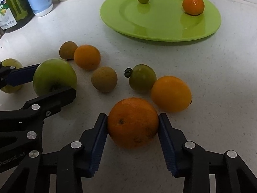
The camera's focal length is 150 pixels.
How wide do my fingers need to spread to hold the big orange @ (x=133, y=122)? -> 0.039 metres.
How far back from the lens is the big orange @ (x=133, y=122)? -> 0.101 metres.
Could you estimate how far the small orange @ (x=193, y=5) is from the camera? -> 0.220 metres.
